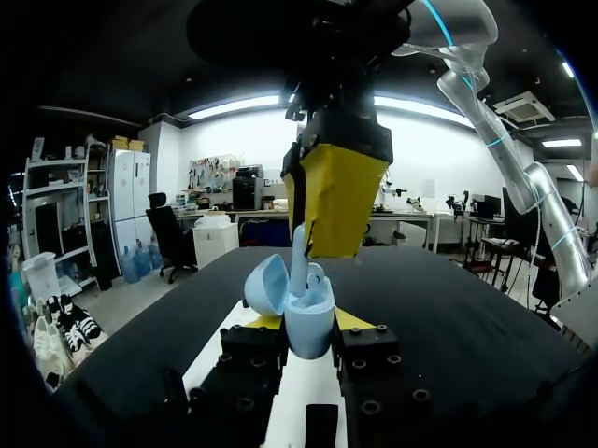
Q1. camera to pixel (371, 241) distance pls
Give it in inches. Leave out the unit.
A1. 112.6

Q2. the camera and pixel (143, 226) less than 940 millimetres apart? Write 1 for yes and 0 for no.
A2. 0

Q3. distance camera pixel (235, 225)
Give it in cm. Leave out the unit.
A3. 229.1

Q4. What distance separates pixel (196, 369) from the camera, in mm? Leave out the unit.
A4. 144

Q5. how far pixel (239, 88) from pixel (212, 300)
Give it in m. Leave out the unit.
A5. 3.357

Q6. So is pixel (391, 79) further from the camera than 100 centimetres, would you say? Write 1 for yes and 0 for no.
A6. 1

